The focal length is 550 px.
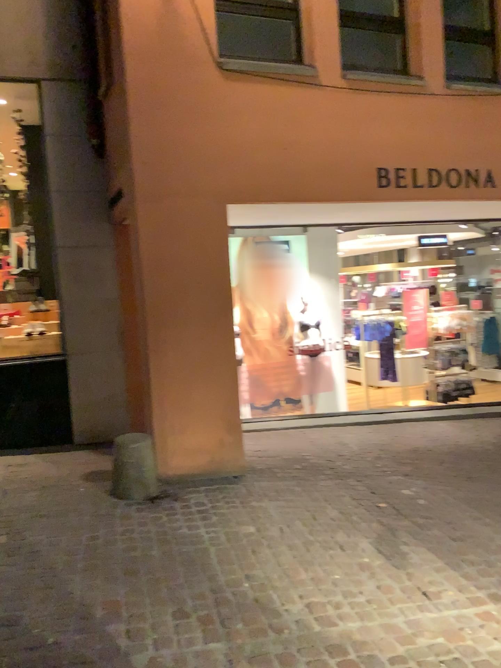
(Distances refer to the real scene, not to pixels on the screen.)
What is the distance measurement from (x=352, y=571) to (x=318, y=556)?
0.76 feet

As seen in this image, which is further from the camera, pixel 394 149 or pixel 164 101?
pixel 394 149

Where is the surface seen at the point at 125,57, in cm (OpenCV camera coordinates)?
(-91, -198, 407)

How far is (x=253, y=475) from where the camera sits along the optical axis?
4.48 m

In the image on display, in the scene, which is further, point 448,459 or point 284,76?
point 448,459

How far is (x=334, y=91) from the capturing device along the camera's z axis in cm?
470

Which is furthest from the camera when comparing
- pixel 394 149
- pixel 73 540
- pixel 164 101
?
pixel 394 149

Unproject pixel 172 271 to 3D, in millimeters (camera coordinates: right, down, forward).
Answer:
(-594, -426, 4262)

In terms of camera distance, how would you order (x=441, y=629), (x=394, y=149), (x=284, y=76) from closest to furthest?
(x=441, y=629) < (x=284, y=76) < (x=394, y=149)

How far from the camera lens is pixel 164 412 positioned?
4281mm

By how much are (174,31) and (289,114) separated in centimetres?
109

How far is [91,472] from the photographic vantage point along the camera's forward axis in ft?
14.5

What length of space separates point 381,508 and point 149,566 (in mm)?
1692

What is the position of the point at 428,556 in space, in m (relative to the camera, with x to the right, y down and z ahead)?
(1.02, 1.31, 3.17)

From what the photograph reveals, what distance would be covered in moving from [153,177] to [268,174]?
96cm

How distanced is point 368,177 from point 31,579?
3.94 metres

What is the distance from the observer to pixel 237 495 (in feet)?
13.2

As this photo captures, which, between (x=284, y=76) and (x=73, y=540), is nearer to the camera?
(x=73, y=540)

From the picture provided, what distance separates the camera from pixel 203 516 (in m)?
3.63

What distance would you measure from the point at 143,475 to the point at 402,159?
11.3ft

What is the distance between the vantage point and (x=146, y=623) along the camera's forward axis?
8.05 feet

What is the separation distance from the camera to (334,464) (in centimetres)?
478

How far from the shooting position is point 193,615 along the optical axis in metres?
2.53
